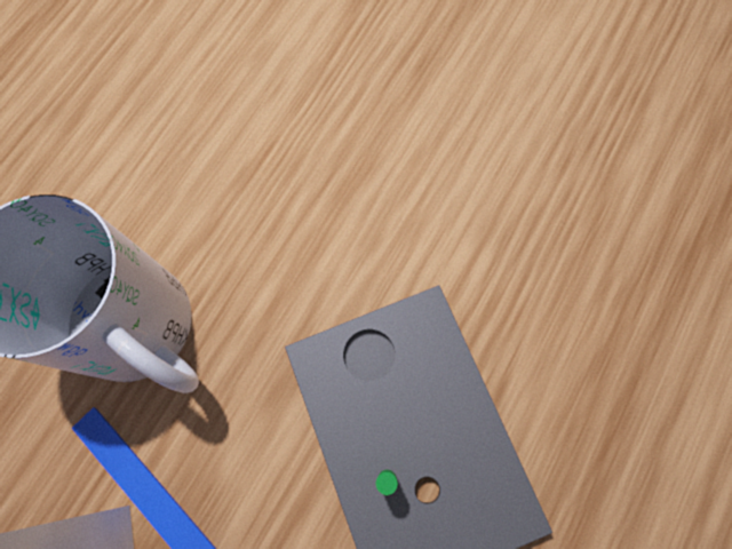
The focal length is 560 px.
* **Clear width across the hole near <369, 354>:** 3 cm
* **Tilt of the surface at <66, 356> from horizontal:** 90°
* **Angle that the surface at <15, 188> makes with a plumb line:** 90°
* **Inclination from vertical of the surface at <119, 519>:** 0°
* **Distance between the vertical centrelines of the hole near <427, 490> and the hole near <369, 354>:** 8 cm
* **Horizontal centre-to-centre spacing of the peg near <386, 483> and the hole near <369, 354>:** 7 cm
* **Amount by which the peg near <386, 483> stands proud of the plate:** 4 cm
